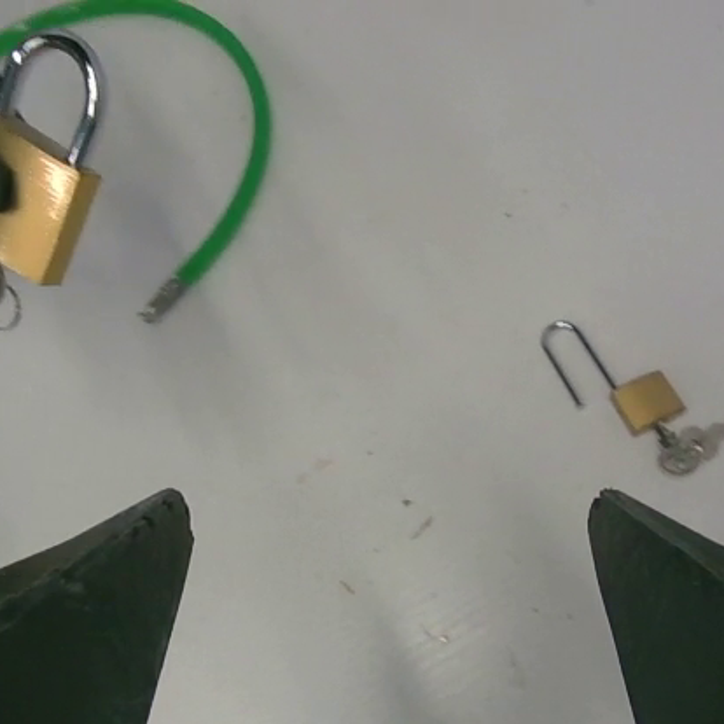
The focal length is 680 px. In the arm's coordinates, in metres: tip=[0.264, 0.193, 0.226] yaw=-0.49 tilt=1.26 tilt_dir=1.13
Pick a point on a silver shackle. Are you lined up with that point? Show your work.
Silver shackle: at (58, 42)
Going straight down, the gripper lands at: (452, 612)
Error right in the image ≈ -0.102 m
Error up in the image ≈ 0.145 m
Image right, in the arm's axes = (cos(yaw), sin(yaw)) = (cos(-0.49), sin(-0.49)) = (0.882, -0.471)
Image up, in the arm's axes = (-sin(yaw), cos(yaw)) = (0.471, 0.882)
Move = error right × image right + error up × image up = -0.102 × (0.882, -0.471) + 0.145 × (0.471, 0.882) = (-0.022, 0.176) m
Target = tip + move = (0.264, 0.193) + (-0.022, 0.176) = (0.242, 0.369) m
Distance to move = √((-0.022)² + 0.176²) = 0.177 m
Lined up (within 0.02 m)? 0.177 ≥ 0.02, so no
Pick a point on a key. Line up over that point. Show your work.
Key: at (707, 438)
Going straight down, the gripper lands at: (452, 612)
Error right in the image ≈ 0.136 m
Error up in the image ≈ 0.086 m
Image right, in the arm's axes = (cos(yaw), sin(yaw)) = (cos(-0.49), sin(-0.49)) = (0.882, -0.471)
Image up, in the arm's axes = (-sin(yaw), cos(yaw)) = (0.471, 0.882)
Move = error right × image right + error up × image up = 0.136 × (0.882, -0.471) + 0.086 × (0.471, 0.882) = (0.160, 0.012) m
Target = tip + move = (0.264, 0.193) + (0.160, 0.012) = (0.424, 0.205) m
Distance to move = √(0.160² + 0.012²) = 0.160 m
Lined up before moving (within 0.02 m)? 0.160 ≥ 0.02, so no
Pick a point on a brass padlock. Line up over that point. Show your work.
Brass padlock: at (646, 403)
Going straight down, the gripper lands at: (452, 612)
Error right in the image ≈ 0.104 m
Error up in the image ≈ 0.103 m
Image right, in the arm's axes = (cos(yaw), sin(yaw)) = (cos(-0.49), sin(-0.49)) = (0.882, -0.471)
Image up, in the arm's axes = (-sin(yaw), cos(yaw)) = (0.471, 0.882)
Move = error right × image right + error up × image up = 0.104 × (0.882, -0.471) + 0.103 × (0.471, 0.882) = (0.140, 0.042) m
Target = tip + move = (0.264, 0.193) + (0.140, 0.042) = (0.404, 0.235) m
Distance to move = √(0.140² + 0.042²) = 0.146 m
Lined up before moving (within 0.02 m)? 0.146 ≥ 0.02, so no
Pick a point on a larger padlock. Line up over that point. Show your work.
Larger padlock: at (32, 236)
Going straight down, the gripper lands at: (452, 612)
Error right in the image ≈ -0.116 m
Error up in the image ≈ 0.092 m
Image right, in the arm's axes = (cos(yaw), sin(yaw)) = (cos(-0.49), sin(-0.49)) = (0.882, -0.471)
Image up, in the arm's axes = (-sin(yaw), cos(yaw)) = (0.471, 0.882)
Move = error right × image right + error up × image up = -0.116 × (0.882, -0.471) + 0.092 × (0.471, 0.882) = (-0.059, 0.136) m
Target = tip + move = (0.264, 0.193) + (-0.059, 0.136) = (0.205, 0.329) m
Distance to move = √((-0.059)² + 0.136²) = 0.148 m
Lined up before moving (within 0.02 m)? 0.148 ≥ 0.02, so no
